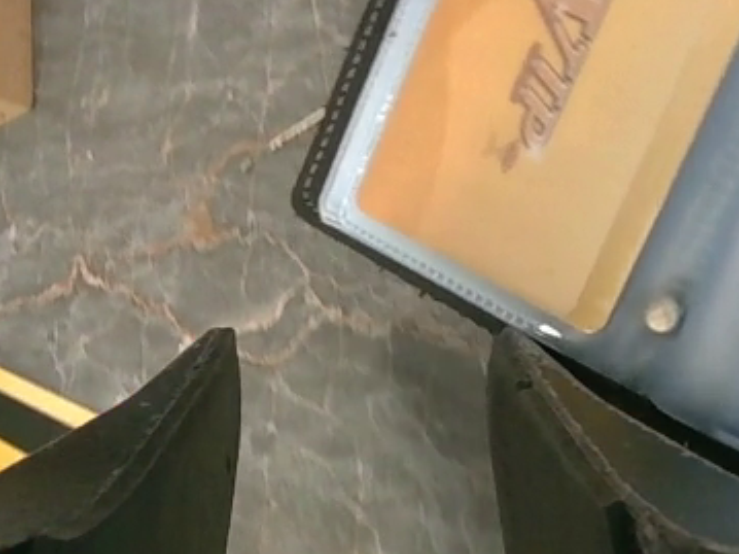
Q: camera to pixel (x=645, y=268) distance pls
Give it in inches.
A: I'd estimate 5.2 in.
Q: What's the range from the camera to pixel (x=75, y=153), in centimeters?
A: Looks like 23.8 cm.
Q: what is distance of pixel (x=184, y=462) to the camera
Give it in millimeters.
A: That's 96 mm.
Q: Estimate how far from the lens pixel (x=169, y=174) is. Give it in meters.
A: That's 0.214 m.
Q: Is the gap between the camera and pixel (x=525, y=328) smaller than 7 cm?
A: No
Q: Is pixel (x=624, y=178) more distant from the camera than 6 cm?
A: Yes
